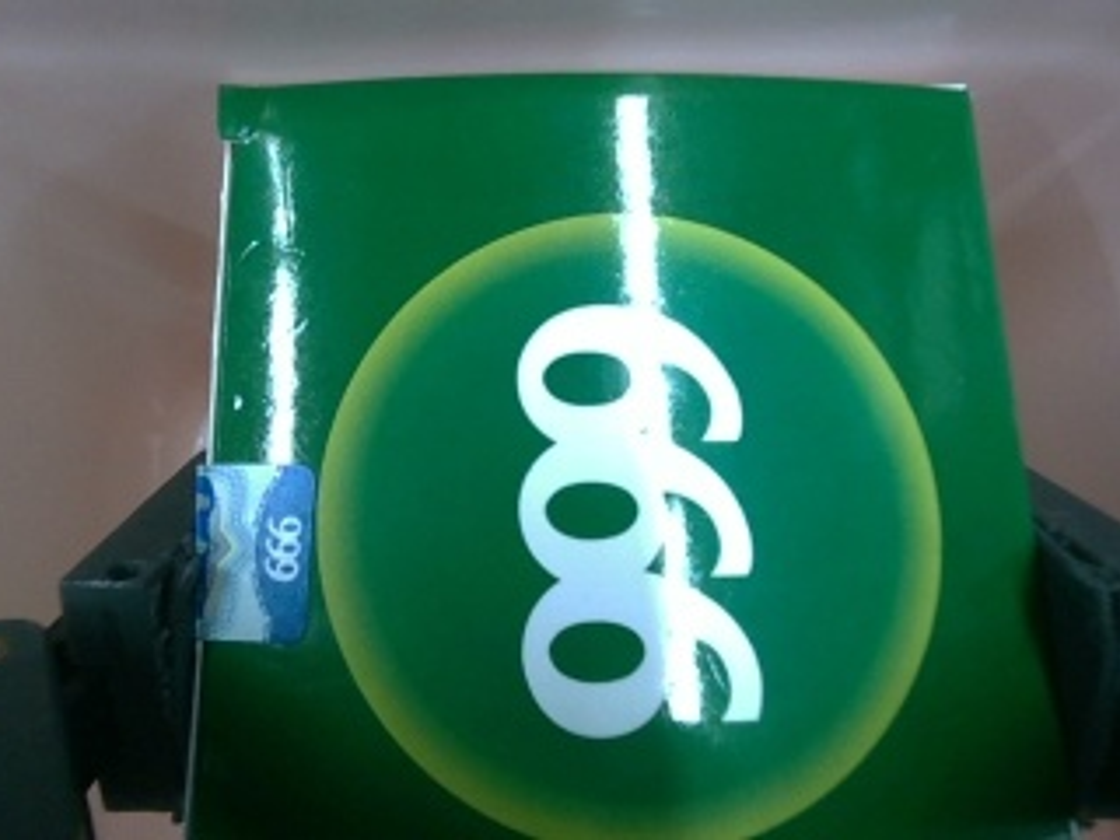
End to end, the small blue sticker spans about 16 mm.
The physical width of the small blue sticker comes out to 10 mm.
